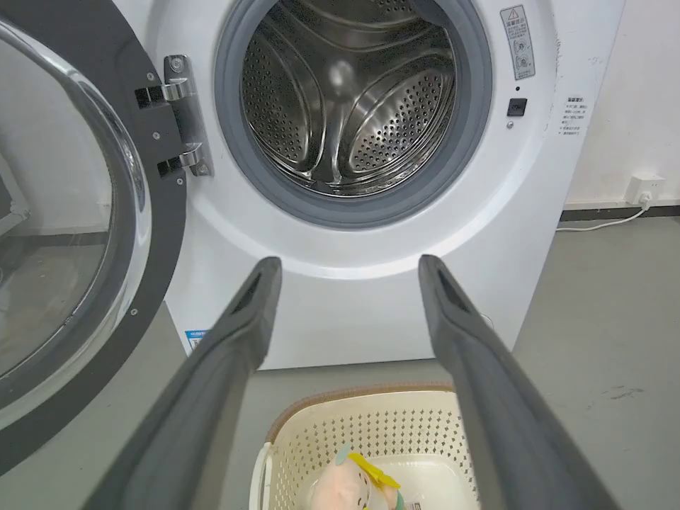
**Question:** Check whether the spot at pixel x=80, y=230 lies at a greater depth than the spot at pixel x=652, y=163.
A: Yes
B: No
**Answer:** B: No

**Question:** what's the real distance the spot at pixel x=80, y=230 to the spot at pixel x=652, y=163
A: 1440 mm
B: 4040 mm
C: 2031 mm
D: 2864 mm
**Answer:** A: 1440 mm

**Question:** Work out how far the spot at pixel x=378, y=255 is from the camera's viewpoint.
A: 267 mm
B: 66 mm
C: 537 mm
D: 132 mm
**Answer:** C: 537 mm

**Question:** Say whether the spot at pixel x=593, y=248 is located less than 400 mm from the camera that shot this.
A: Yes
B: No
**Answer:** B: No

